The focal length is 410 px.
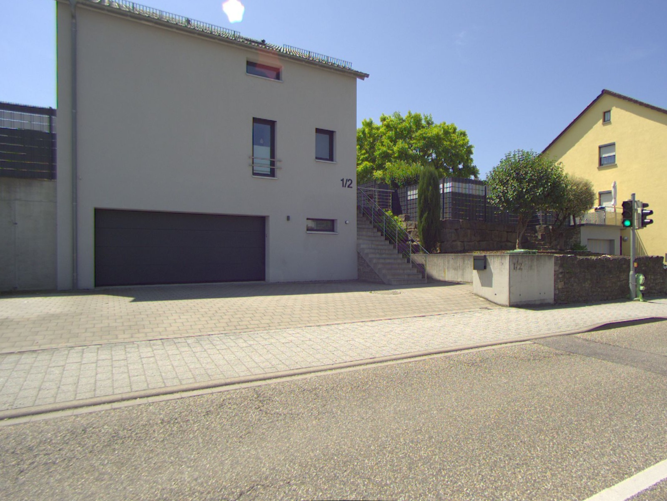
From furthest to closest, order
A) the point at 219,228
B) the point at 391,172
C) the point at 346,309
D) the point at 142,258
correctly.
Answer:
the point at 391,172 → the point at 219,228 → the point at 142,258 → the point at 346,309

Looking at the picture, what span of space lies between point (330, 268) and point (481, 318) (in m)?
7.29

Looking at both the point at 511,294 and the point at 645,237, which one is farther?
the point at 645,237

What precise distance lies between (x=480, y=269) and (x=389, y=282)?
3.14 m

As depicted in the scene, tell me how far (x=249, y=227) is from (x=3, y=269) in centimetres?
650

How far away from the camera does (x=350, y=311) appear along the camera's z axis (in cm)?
860

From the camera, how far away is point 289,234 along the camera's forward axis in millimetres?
14175

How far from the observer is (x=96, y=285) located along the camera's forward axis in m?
11.7

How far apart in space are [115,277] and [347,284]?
675 cm

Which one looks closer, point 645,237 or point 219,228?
point 219,228

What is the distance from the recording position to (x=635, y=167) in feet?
72.8

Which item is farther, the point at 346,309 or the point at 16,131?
the point at 16,131

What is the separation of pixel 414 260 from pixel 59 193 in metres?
11.7

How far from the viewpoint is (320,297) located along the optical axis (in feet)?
30.8

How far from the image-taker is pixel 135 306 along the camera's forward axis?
313 inches

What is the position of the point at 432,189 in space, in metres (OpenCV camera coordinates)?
(3.95, -2.30, 16.14)

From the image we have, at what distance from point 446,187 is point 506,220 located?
4.55 m

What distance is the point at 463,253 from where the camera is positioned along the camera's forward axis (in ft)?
45.3

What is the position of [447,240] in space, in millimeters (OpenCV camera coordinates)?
(4524, -392, 16154)

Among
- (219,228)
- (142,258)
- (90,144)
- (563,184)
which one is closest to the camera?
(90,144)

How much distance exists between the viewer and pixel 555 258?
37.2 feet

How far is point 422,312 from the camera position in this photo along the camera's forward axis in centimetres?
882

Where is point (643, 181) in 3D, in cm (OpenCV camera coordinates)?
(1721, -368, 2211)
